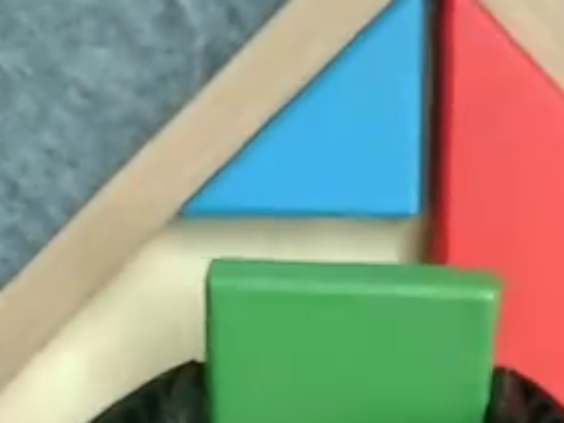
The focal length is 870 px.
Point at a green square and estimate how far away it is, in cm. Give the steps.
Pixel: (348, 387)
Opposite edges: (208, 388), (489, 399)
Apparent size = √((489 - 208)² + (399 - 388)²) = 281 px
Actual size ≈ 3.5 cm
Distance = focal length × actual size / apparent size = 870 × 3.5 / 281 = 10.8 cm
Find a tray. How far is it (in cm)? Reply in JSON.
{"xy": [149, 180], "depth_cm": 12.4}
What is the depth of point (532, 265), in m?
0.13
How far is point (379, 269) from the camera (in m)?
0.11
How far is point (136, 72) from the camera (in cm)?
13.1
